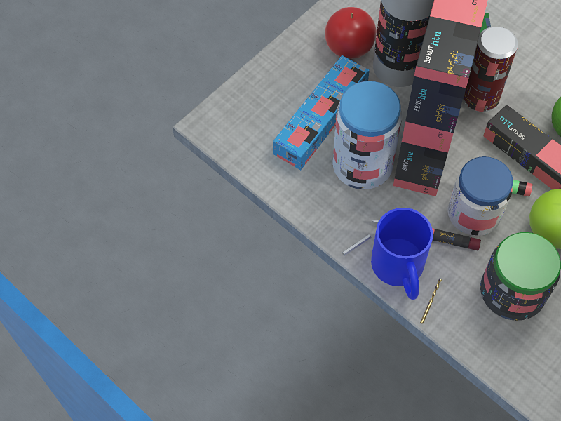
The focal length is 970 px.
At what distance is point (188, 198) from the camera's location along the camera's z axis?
233.6 cm

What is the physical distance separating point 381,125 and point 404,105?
20.4 centimetres

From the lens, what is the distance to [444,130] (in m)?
1.178

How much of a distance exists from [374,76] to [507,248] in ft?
1.204

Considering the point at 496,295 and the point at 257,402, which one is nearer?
the point at 496,295

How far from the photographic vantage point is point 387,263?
121.2 centimetres

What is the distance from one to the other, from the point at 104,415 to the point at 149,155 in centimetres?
127.2

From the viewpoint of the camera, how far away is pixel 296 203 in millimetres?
1319

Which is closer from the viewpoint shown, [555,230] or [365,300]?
[555,230]

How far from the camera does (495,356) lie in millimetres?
1215

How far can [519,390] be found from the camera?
1194mm

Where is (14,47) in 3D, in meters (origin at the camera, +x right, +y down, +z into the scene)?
(-0.703, -0.431, 2.553)

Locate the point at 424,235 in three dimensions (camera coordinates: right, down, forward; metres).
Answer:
(0.184, 0.032, 1.234)

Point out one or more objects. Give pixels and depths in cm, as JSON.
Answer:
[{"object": "box", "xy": [437, 92], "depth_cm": 111.7}, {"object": "can", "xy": [490, 68], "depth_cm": 129.0}]

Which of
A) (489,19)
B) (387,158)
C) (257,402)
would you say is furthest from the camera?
(257,402)

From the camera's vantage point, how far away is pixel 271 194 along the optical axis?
52.19 inches

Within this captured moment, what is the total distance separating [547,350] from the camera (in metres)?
1.218

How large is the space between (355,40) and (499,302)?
43.0cm
